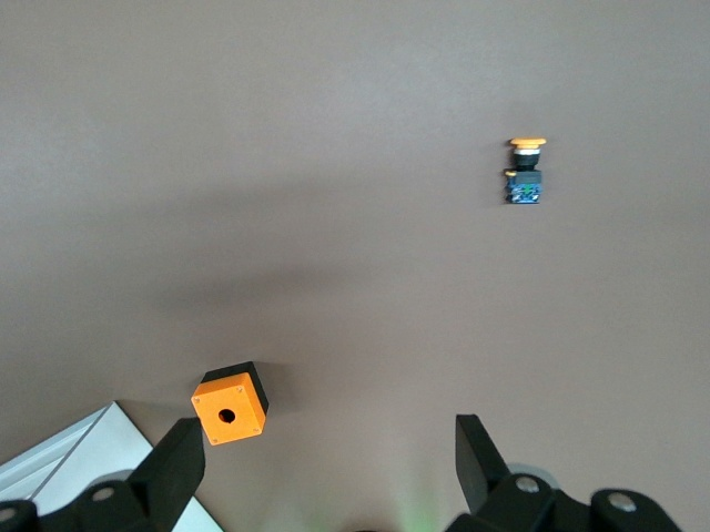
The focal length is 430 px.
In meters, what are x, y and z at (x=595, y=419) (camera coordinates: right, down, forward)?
(0.361, 0.231, 0.647)

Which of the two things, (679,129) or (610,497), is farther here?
(679,129)

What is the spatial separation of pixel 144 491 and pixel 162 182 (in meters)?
0.487

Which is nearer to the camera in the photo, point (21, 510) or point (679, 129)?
point (21, 510)

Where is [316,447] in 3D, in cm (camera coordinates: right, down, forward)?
(-6.2, 27.3, 65.0)

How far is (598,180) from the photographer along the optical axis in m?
0.542

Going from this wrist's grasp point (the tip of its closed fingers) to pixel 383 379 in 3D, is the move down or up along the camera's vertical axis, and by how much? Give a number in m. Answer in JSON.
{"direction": "down", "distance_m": 0.102}

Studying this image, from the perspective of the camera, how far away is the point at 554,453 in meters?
0.663

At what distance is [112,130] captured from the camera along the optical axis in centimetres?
51.3

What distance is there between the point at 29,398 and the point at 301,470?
40.9 cm

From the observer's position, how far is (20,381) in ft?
1.988

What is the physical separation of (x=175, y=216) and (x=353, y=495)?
50.2 centimetres

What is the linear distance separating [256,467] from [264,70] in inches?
22.19

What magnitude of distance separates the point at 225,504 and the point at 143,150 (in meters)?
0.547

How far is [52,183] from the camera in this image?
52.9 centimetres

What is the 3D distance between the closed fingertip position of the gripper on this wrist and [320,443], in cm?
53.0

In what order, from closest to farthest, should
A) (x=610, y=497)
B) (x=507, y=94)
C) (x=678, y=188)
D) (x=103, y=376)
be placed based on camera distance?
(x=610, y=497), (x=507, y=94), (x=678, y=188), (x=103, y=376)

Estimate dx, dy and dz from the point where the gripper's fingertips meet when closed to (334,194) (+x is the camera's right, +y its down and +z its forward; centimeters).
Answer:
(-1.9, -15.2, 37.7)

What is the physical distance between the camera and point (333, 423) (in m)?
0.639

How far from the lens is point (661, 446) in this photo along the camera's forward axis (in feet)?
2.177

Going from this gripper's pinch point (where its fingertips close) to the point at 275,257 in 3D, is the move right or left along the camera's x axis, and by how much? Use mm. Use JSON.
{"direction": "left", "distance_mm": 97}

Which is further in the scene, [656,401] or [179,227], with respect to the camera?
[656,401]

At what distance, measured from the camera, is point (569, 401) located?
63.6 centimetres

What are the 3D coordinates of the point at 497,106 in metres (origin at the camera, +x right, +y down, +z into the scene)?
(0.168, -0.194, 0.514)

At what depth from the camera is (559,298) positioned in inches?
23.16

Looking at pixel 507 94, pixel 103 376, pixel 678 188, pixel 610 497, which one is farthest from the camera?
pixel 103 376

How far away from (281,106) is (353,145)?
9.7 centimetres
